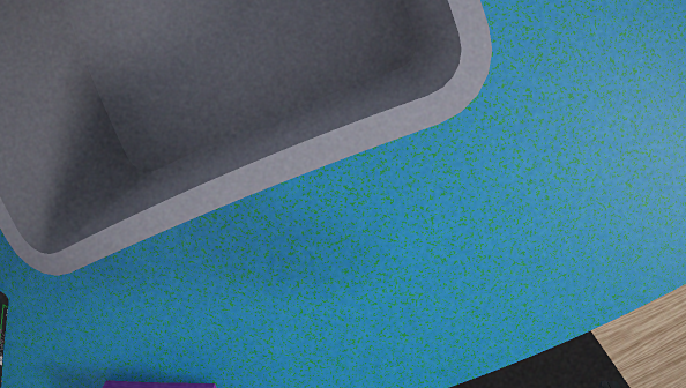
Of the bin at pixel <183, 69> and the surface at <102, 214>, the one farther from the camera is the bin at pixel <183, 69>.
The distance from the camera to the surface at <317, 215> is eighteen centimetres.
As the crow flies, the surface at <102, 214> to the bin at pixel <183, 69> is six centimetres.
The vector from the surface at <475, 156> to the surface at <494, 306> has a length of seven centimetres.
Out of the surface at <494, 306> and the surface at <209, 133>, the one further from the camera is the surface at <494, 306>.
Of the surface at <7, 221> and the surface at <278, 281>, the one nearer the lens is the surface at <7, 221>.
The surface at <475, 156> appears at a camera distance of seventeen centimetres.
